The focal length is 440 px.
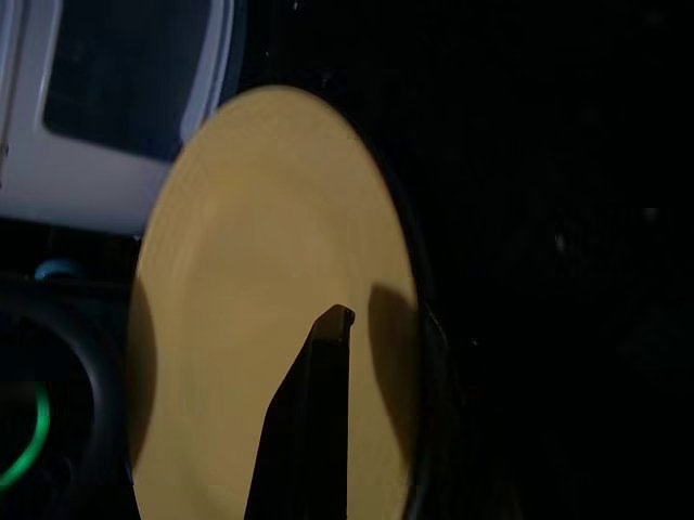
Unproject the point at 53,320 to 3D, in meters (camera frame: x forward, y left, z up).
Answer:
(0.217, 0.149, -0.031)

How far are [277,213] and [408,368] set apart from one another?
0.094m

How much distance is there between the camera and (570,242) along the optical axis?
0.355 feet

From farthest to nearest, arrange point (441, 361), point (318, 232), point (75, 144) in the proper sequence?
1. point (75, 144)
2. point (318, 232)
3. point (441, 361)

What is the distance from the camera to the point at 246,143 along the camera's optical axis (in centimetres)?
18.7

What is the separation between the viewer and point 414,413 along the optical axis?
0.340 feet

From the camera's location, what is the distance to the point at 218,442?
192 mm

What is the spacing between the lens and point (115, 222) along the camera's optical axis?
0.288 metres

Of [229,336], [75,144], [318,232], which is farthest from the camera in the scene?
[75,144]

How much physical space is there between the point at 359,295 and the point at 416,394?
37 millimetres

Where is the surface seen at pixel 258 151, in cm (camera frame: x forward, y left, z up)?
(18.2, 3.9, 4.4)

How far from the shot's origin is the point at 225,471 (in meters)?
0.185

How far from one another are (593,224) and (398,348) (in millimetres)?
56

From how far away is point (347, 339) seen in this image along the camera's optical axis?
0.097 meters

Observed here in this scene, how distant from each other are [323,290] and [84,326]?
14.9cm

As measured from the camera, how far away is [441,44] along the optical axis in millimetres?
152

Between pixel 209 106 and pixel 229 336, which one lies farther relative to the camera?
pixel 209 106

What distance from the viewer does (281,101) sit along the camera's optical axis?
0.536 ft

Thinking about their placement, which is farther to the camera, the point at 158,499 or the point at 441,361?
the point at 158,499

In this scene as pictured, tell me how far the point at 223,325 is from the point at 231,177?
6.8 cm

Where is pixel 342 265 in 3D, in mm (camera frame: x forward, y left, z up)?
(142, 3, -3)

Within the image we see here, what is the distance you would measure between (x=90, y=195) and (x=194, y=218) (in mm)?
98

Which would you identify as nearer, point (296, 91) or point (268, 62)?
point (296, 91)
